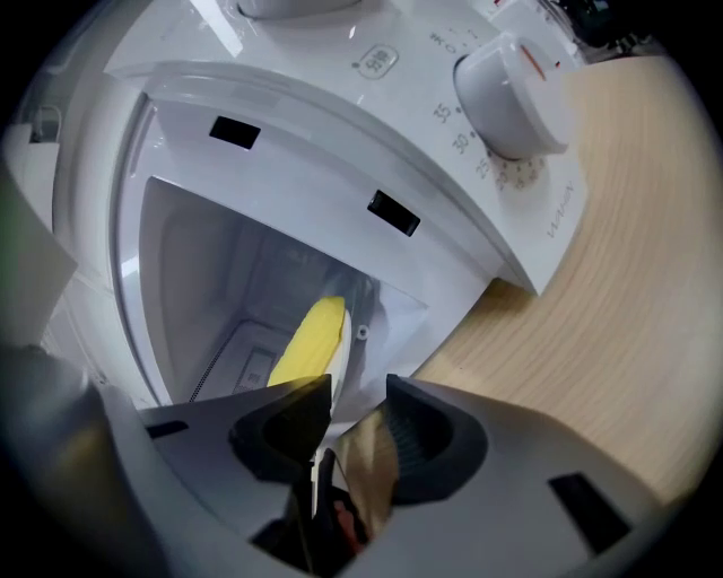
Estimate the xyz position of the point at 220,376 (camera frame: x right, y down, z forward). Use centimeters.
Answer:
(-22.7, 14.1, 21.1)

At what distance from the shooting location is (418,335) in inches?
4.00

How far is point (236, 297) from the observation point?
274 millimetres

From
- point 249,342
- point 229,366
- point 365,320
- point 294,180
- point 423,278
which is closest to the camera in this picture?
point 294,180

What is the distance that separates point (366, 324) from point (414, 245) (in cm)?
10.3

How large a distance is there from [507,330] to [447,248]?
0.193 ft

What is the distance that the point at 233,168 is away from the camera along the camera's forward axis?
0.050 metres

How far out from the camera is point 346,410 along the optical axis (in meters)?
0.139

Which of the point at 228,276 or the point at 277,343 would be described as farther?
the point at 277,343

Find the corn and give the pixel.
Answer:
[308,340]

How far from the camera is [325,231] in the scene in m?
0.067

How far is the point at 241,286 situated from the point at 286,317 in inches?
4.64

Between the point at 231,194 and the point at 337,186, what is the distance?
44mm

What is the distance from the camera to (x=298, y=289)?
33.5 cm

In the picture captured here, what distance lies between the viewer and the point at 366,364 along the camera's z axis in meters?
0.137

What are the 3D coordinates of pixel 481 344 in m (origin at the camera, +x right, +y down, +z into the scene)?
(0.074, 0.034, 0.089)

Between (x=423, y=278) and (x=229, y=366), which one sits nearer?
(x=423, y=278)

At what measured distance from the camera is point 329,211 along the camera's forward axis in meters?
0.064
